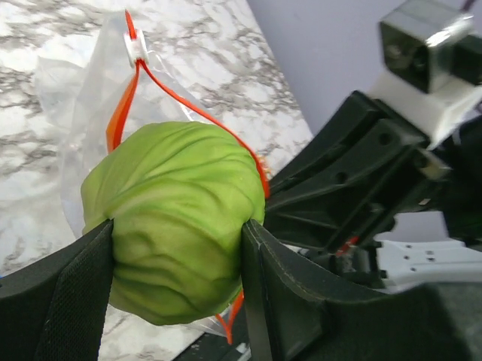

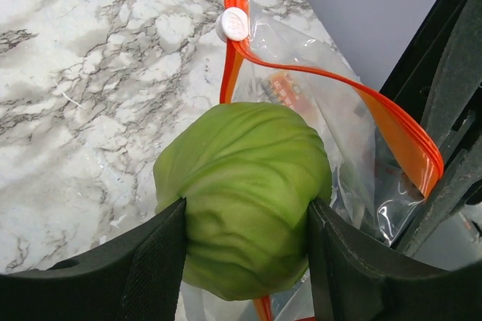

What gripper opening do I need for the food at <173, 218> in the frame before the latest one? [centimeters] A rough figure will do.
8 cm.

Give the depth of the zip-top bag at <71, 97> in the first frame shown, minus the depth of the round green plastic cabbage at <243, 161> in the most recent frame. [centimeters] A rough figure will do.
32 cm.

